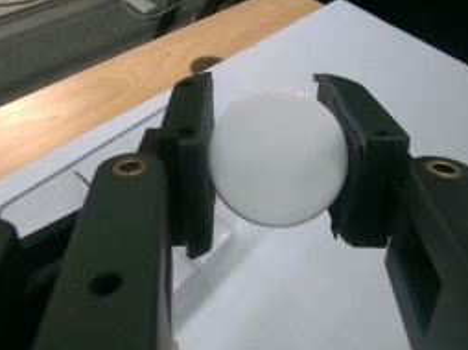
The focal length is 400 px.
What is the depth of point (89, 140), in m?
0.35
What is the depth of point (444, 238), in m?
0.06
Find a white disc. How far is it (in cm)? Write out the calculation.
Pixel: (279, 159)
Edges: (279, 91), (279, 225)
Size in pixels = 225 - 91 = 134 px
True size ≈ 3.1 cm
Depth = focal length × true size / size in pixels = 400 × 3.1 / 134 = 9.3 cm
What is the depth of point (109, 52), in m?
1.47
